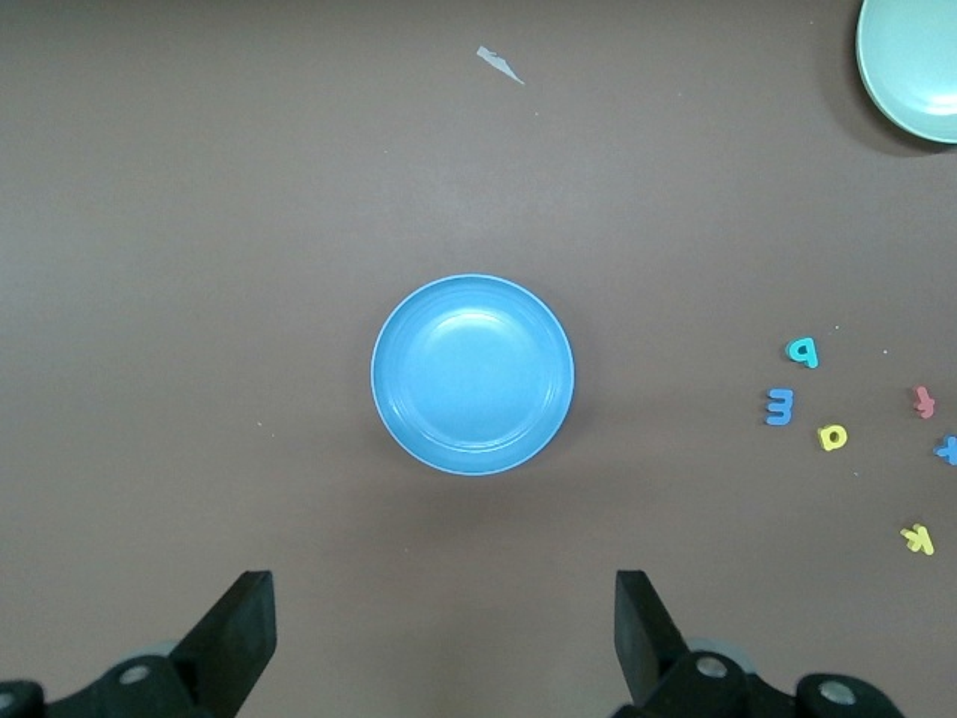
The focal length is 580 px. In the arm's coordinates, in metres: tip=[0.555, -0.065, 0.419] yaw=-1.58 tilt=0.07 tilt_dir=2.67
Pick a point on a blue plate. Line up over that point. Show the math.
Blue plate: at (473, 367)
Spot straight below the gripper: (486, 364)
Offset right in the image: about -0.013 m
Offset up in the image: about -0.002 m
Image right, in the arm's axes = (cos(yaw), sin(yaw)) = (cos(-1.58), sin(-1.58)) = (-0.009, -1.000)
Image up, in the arm's axes = (-sin(yaw), cos(yaw)) = (1.000, -0.009)
Move = offset right * image right + offset up * image up = -0.013 * (-0.009, -1.000) + (-0.002) * (1.000, -0.009) = (-0.002, 0.013) m
New position = tip + move = (0.555, -0.065) + (-0.002, 0.013) = (0.553, -0.052) m
Distance to move = sqrt((-0.002)^2 + 0.013^2) = 0.013 m
Lined up to begin with (within 0.02 m)? 0.013 < 0.02, so yes
